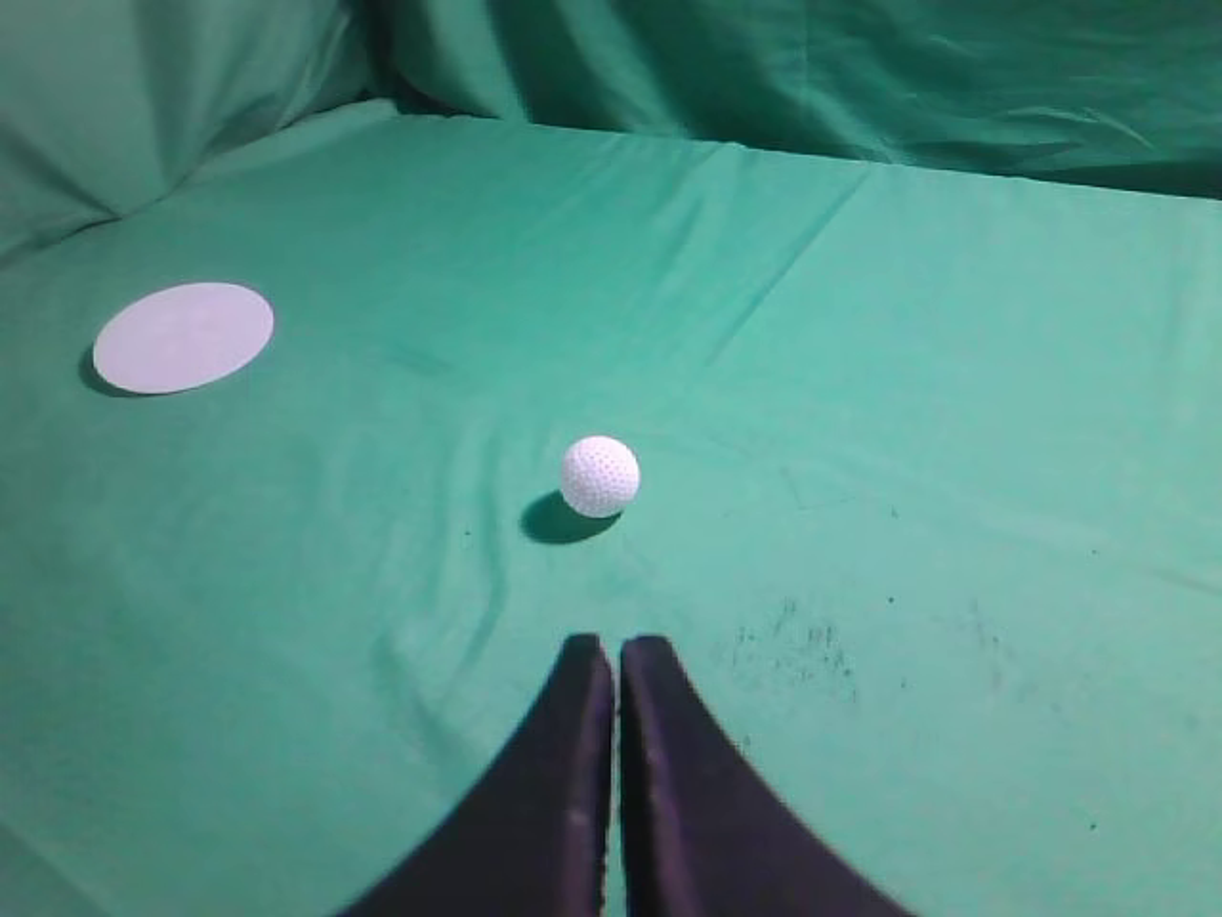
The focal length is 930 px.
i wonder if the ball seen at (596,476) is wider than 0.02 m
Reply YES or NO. YES.
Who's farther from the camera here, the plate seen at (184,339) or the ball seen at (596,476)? The plate.
